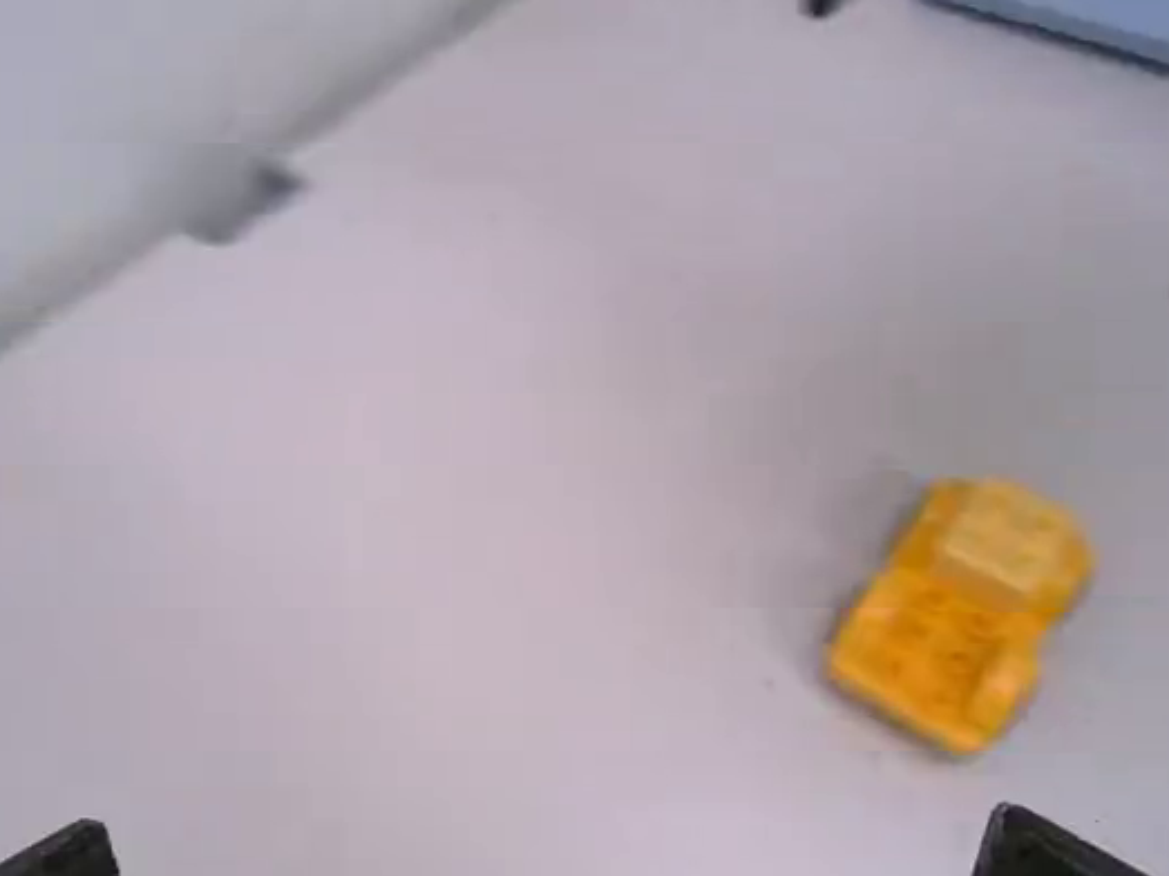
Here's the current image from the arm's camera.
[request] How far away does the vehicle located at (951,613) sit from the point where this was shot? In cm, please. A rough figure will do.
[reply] 29
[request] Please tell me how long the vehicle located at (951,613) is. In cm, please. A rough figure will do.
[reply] 9
